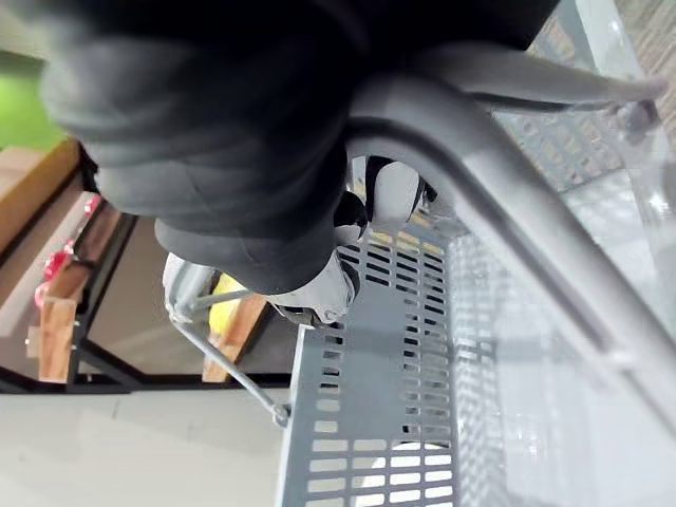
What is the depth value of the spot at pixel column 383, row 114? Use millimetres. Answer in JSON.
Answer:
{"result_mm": 66}
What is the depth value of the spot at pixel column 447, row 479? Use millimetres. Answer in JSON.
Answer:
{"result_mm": 299}
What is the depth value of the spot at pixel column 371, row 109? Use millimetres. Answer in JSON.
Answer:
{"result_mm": 65}
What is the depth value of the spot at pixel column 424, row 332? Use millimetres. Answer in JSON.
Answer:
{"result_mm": 320}
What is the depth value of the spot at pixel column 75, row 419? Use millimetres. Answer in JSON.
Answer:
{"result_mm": 977}
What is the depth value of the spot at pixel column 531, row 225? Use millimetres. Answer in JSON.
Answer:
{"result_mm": 61}
